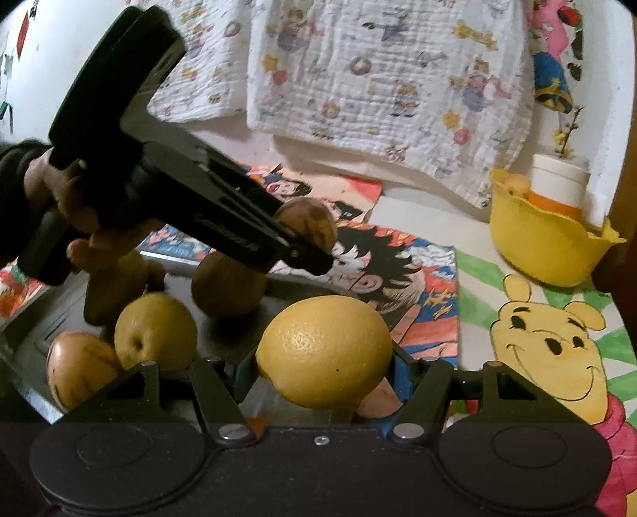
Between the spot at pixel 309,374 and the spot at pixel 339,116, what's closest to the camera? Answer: The spot at pixel 309,374
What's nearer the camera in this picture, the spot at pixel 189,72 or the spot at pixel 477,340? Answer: The spot at pixel 477,340
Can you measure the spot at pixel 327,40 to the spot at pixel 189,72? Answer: 334 mm
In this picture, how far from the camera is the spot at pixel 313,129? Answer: 458 mm
